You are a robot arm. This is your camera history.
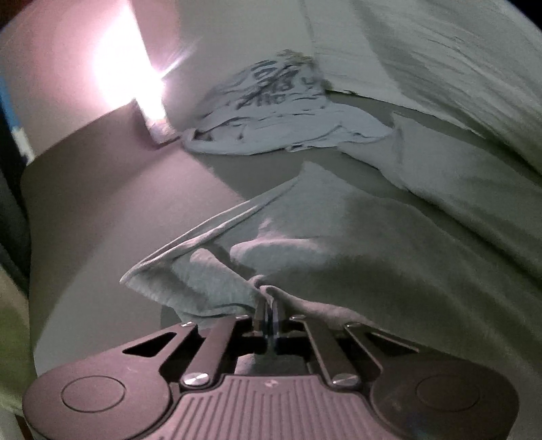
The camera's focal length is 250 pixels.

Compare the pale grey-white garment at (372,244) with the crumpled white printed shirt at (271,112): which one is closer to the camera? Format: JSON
{"value": "pale grey-white garment"}
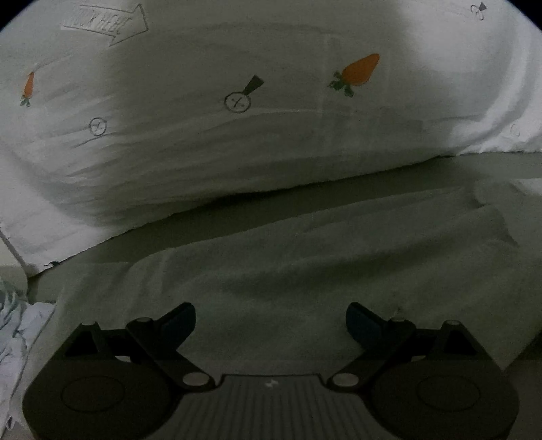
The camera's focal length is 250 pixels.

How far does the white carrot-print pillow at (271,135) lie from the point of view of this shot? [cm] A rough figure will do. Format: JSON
{"value_cm": 28}
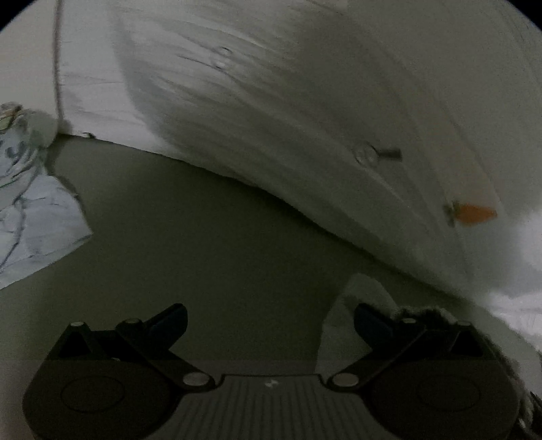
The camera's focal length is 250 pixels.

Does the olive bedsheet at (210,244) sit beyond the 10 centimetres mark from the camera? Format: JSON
{"value": true}
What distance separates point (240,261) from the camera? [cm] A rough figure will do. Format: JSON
{"value_cm": 26}
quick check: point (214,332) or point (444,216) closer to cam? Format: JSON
{"value": "point (214,332)"}
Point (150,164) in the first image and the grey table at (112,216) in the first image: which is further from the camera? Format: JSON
{"value": "point (150,164) in the first image"}
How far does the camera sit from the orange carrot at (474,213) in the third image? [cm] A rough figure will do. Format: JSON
{"value_cm": 21}
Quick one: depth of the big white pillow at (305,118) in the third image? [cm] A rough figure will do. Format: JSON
{"value_cm": 23}
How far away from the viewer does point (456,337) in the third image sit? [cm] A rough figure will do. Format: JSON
{"value_cm": 7}
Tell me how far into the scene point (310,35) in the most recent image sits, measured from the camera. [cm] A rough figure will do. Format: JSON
{"value_cm": 17}
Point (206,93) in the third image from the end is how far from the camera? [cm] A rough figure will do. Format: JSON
{"value_cm": 40}
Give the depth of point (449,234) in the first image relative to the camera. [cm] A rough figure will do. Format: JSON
{"value_cm": 20}
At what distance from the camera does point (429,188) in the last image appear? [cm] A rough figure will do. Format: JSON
{"value_cm": 22}
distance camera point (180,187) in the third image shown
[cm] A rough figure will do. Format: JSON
{"value_cm": 32}
